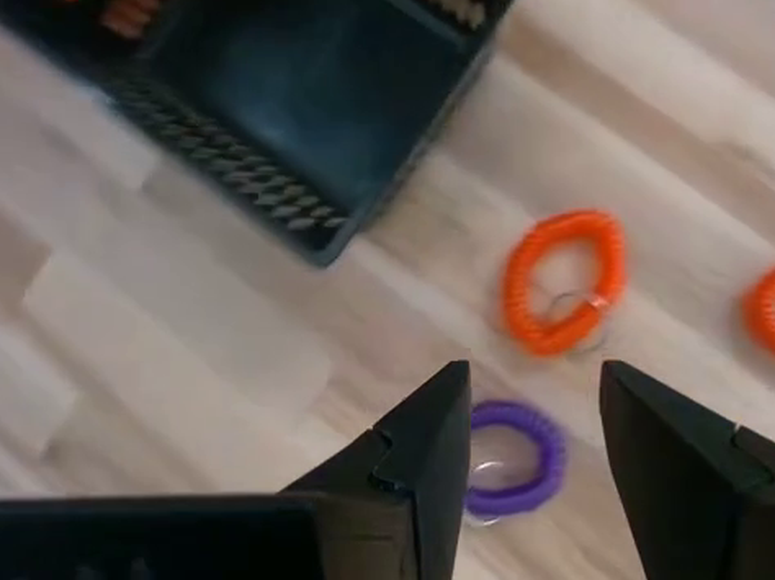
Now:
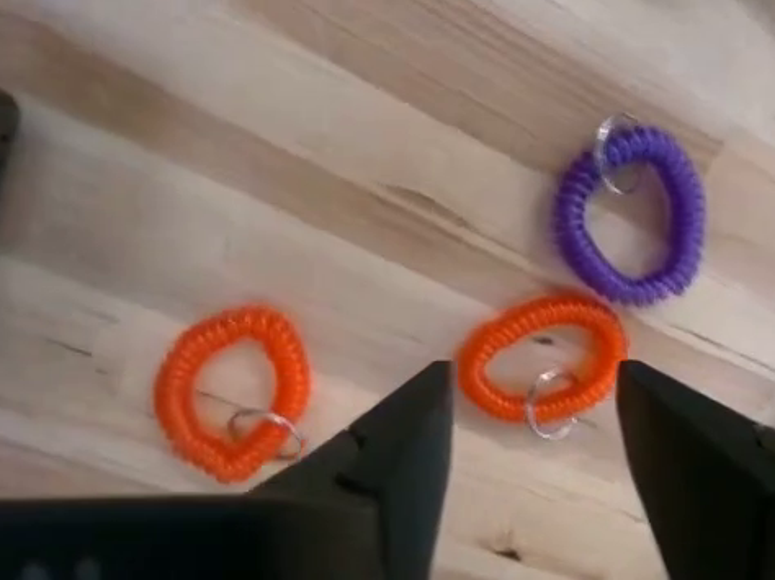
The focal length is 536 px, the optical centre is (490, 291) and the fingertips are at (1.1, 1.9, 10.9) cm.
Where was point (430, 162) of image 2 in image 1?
[752, 123]
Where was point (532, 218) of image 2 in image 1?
out of view
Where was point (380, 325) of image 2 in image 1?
[687, 251]
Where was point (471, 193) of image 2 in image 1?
out of view
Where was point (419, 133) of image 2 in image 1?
[747, 100]
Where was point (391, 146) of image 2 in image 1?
[722, 107]
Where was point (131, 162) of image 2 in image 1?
[538, 96]
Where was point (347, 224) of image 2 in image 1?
[677, 162]
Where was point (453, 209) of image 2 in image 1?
[766, 164]
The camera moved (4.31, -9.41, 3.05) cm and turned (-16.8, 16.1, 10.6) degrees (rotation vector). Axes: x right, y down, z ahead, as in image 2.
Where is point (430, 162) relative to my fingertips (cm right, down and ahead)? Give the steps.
In image 1: (752, 123)
Lens distortion: small
Corrected for the turn = (752, 123) rotated by (16.8, -16.1, -10.6) degrees = (558, -85)
Parallax in y = -85 − 162 = -247 px
Pixels from centre = -85 − 291 = -376 px
Depth = (focal length × move down − pixels from centre × move ahead) / parallax = (536 × (-9.41) − (-376) × 3.05) / (-247) = (-5043.76 − (-1146.8)) / (-247) = -3896.96 / (-247) = 15.8 cm
Right of the camera = (x − centre x) × depth / focal length = (430 − 490) × 15.8 / 536 = -1.8 cm
Down from the camera = (y − centre y) × depth / focal length = (162 − 291) × 15.8 / 536 = -3.8 cm
From the fingertips = (right, down, depth) − fingertips = (-1.8, -3.8, 15.8) − (1.1, 1.9, 10.9) = (-2.9, -5.7, 4.9) cm
Is that point where the fingertips would close? no
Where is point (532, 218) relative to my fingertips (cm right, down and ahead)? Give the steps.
In image 1: out of view, so can't triangulate
Estimated depth ≈ 16.8 cm
Right of the camera = (x − centre x) × depth / focal length = (532 − 490) × 16.8 / 536 = 1.3 cm
Down from the camera = (y − centre y) × depth / focal length = (218 − 291) × 16.8 / 536 = -2.3 cm
From the fingertips = (right, down, depth) − fingertips = (1.3, -2.3, 16.8) − (1.1, 1.9, 10.9) = (0.2, -4.2, 5.9) cm
Is that point where the fingertips would close? no
